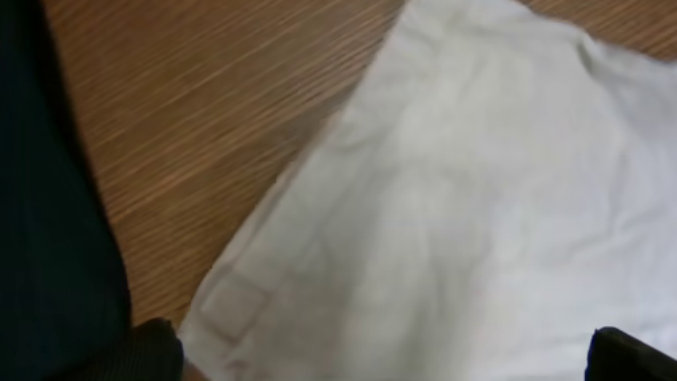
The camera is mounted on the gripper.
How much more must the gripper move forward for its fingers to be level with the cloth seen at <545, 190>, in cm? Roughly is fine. 15
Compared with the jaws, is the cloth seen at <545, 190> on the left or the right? right
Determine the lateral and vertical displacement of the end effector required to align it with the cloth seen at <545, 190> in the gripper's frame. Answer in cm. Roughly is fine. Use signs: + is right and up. 9, -4
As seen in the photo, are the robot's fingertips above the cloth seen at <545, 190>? no
